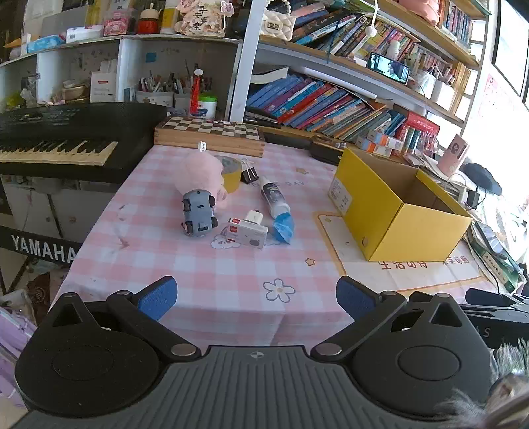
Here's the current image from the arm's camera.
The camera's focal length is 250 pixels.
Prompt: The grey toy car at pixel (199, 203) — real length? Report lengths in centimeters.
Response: Estimated 6.1 centimeters.

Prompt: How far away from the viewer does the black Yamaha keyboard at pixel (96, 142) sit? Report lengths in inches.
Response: Its depth is about 19.8 inches.

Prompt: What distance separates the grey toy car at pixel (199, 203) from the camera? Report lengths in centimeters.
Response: It's about 31.6 centimeters away.

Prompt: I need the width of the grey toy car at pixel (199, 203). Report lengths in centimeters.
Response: 4.0 centimeters, roughly.

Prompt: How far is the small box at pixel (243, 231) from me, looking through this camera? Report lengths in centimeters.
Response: The camera is 34.1 centimeters from the small box at pixel (243, 231).

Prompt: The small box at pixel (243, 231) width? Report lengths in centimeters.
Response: roughly 3.4 centimeters

